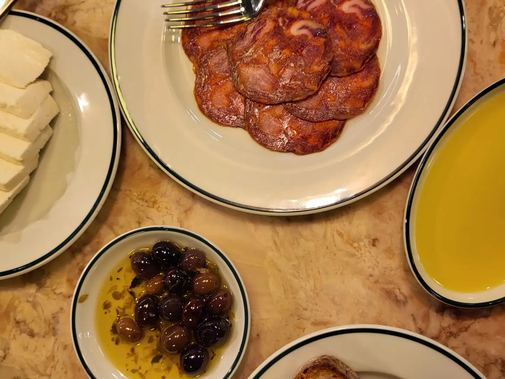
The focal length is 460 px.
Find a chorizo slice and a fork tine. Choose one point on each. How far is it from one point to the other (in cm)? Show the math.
Chorizo slice: at (279, 56), depth ≈ 29.2 cm
Fork tine: at (209, 24), depth ≈ 29.8 cm
Offset across the image ≈ 5.1 cm
Depth offset = 29.8 − 29.2 = 0.6 cm
Distance = √(offset across the image² + depth offset²) = √(5.1² + 0.6²) = 5.1 cm
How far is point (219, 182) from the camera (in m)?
0.30
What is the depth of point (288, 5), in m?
0.30
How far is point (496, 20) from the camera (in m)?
0.31
